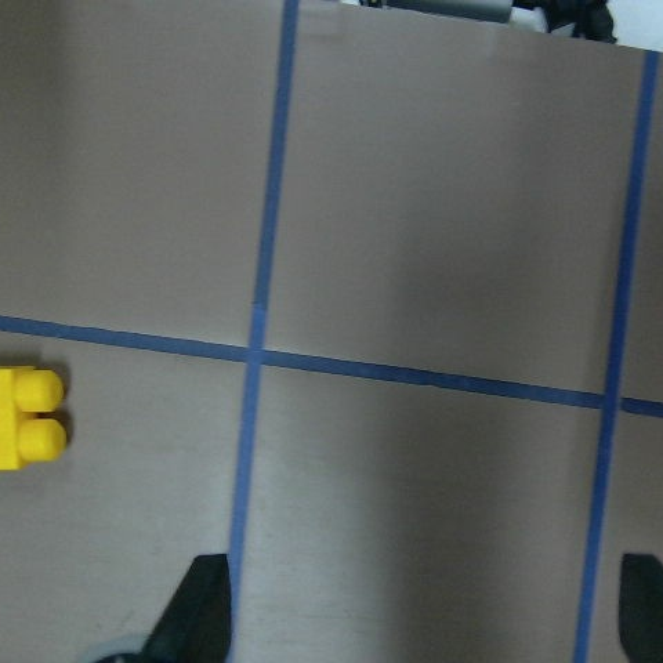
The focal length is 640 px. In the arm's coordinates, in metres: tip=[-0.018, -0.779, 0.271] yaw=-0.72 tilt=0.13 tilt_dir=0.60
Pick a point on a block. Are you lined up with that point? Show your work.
Block: pixel (3, 434)
Where the gripper would land: (388, 426)
Offset right in the picture ≈ -0.239 m
Offset up in the picture ≈ 0.004 m
Picture right, in the arm's axes = (cos(yaw), sin(yaw)) = (cos(-0.72), sin(-0.72)) = (0.752, -0.659)
Picture up, in the arm's axes = (-sin(yaw), cos(yaw)) = (0.659, 0.752)
Move = offset right × picture right + offset up × picture up = -0.239 × (0.752, -0.659) + 0.004 × (0.659, 0.752) = (-0.177, 0.161) m
Goal = tip + move = (-0.018, -0.779) + (-0.177, 0.161) = (-0.195, -0.618) m
Length of the move = √((-0.177)² + 0.161²) = 0.239 m
Lined up (within 0.02 m)? 0.239 ≥ 0.02, so no
